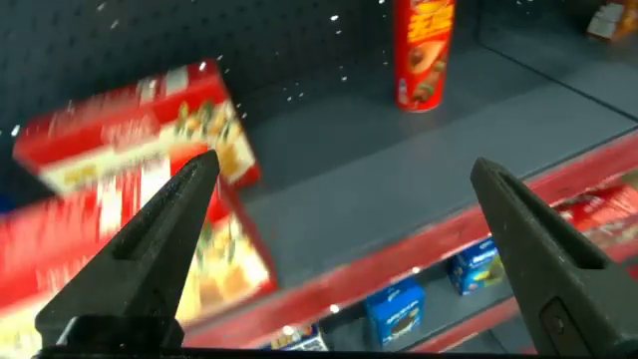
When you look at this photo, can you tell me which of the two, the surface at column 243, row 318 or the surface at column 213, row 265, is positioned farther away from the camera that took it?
surface at column 243, row 318

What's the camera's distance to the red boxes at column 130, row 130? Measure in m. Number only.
0.320

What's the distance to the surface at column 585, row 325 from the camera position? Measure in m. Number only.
0.071

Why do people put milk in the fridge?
Keeping milk cold slows the growth of bacteria, so it stays fresh longer.

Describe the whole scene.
A gripper with two dark fingers faces store-style shelving with dark shelves and a red front edge. Red and cream boxes sit on the left of the upper shelf, and a red cylindrical can stands further back. Blue boxes and a red package are partly visible on the level below.

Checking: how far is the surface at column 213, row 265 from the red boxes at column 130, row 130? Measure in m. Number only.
0.170

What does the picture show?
A robot-style gripper in front of dark shelves with red edges that hold packaged goods, mostly in red and blue packaging.

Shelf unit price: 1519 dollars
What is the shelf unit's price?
1519 dollars

